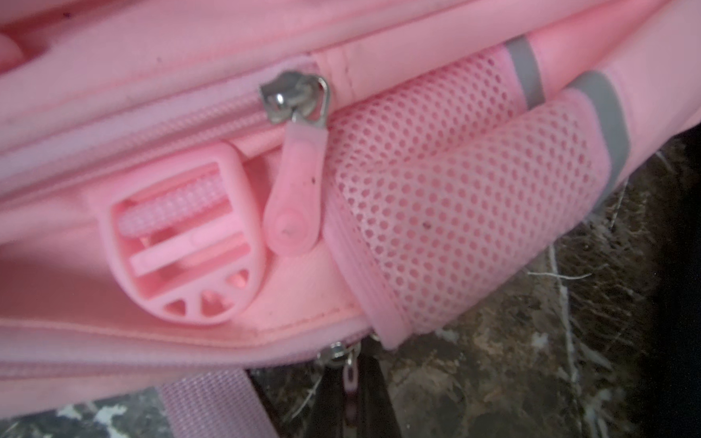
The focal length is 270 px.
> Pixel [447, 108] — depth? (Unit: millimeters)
The camera is 75 millimeters from pixel [447, 108].
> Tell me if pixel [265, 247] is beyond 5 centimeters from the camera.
Yep
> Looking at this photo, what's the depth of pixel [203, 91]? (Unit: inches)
Pixel [203, 91] sits about 2.3 inches away.
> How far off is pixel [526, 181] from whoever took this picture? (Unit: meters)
Its depth is about 0.070 meters.
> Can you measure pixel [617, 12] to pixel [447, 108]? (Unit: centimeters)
6.8 centimeters or so.
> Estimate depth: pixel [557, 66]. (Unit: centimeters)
Estimated at 8.4 centimeters.
